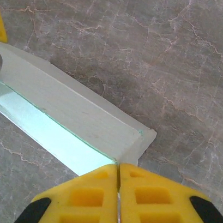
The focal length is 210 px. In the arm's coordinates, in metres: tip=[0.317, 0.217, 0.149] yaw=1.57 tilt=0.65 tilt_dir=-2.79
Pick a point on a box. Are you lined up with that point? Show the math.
Box: at (67, 111)
Where the gripper would land, going straight down: (152, 146)
Offset right in the picture ≈ -0.031 m
Offset up in the picture ≈ 0.028 m
Picture right, in the arm's axes = (cos(yaw), sin(yaw)) = (cos(1.57), sin(1.57)) = (0.001, 1.000)
Picture up, in the arm's axes = (-sin(yaw), cos(yaw)) = (-1.000, 0.001)
Move = offset right × picture right + offset up × picture up = -0.031 × (0.001, 1.000) + 0.028 × (-1.000, 0.001) = (-0.028, -0.031) m
Goal = tip + move = (0.317, 0.217) + (-0.028, -0.031) = (0.289, 0.186) m
Distance to move = √((-0.028)² + (-0.031)²) = 0.042 m
Lined up (within 0.02 m)? 0.042 ≥ 0.02, so no
